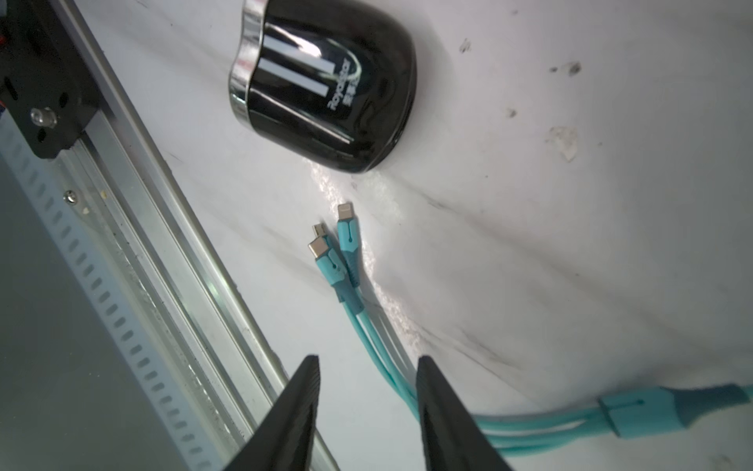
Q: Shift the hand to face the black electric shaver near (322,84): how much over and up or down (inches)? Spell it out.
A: One inch left; three inches up
